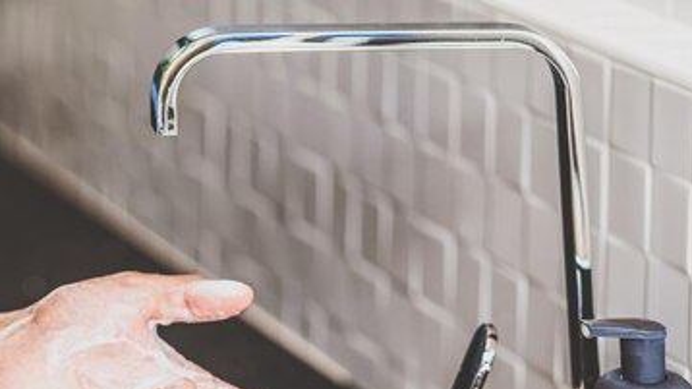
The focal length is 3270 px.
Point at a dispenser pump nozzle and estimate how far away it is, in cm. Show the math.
Position in the image: (634, 347)
Endpoints: (586, 320), (667, 372)
Span in pixels = √((667 − 586)² + (372 − 320)²) = 96 px
True span ≈ 4.5 cm
Depth = focal length × true span ÷ span in pixels = 3270 × 4.5 ÷ 96 = 153.3 cm
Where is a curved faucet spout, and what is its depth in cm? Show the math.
Position in the image: (433, 39)
Endpoints: (205, 28), (588, 217)
Span in pixels = √((588 − 205)² + (217 − 28)²) = 427 px
True span ≈ 20.3 cm
Depth = focal length × true span ÷ span in pixels = 3270 × 20.3 ÷ 427 = 155.5 cm
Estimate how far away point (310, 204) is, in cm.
206.5
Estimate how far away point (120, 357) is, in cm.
167.6
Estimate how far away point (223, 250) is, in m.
2.206
